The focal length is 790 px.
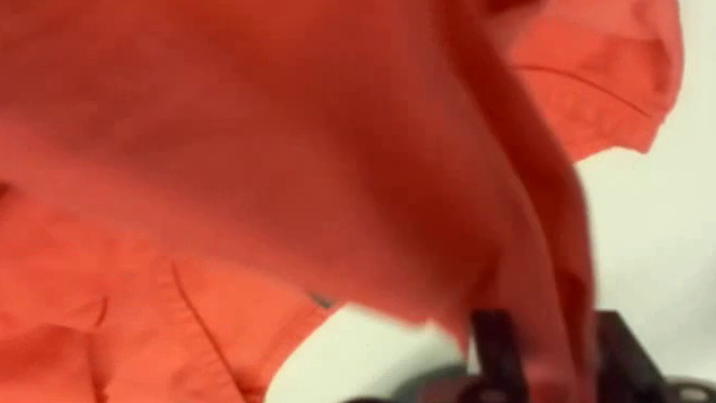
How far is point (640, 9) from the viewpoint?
238mm

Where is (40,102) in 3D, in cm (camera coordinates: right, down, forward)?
(-8.1, -2.5, 20.9)

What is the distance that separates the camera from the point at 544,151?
0.184 meters

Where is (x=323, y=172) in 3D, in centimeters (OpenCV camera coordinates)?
(-0.8, -0.7, 19.5)

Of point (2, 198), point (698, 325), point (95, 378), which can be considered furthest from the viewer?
point (698, 325)

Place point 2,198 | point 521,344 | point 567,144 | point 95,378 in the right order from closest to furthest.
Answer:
1. point 521,344
2. point 2,198
3. point 567,144
4. point 95,378

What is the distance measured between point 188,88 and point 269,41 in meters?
0.024

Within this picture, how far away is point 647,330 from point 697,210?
0.226ft

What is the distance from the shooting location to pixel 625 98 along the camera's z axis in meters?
0.268

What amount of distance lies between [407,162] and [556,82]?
101mm

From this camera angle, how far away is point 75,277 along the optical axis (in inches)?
10.42

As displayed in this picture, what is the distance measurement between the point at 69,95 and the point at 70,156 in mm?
15

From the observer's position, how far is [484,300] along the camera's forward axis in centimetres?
17.0

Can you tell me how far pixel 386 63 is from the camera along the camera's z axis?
0.646ft

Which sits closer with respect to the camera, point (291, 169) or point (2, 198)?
point (291, 169)

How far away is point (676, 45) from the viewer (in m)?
0.246

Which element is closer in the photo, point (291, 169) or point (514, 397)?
point (514, 397)

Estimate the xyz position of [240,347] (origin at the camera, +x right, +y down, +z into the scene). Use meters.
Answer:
(-0.050, 0.062, 0.337)

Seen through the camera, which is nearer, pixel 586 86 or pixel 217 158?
pixel 217 158

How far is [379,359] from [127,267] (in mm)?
129

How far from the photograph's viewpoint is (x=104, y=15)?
210 mm

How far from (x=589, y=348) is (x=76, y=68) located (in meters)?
0.144

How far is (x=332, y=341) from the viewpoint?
1.137 ft
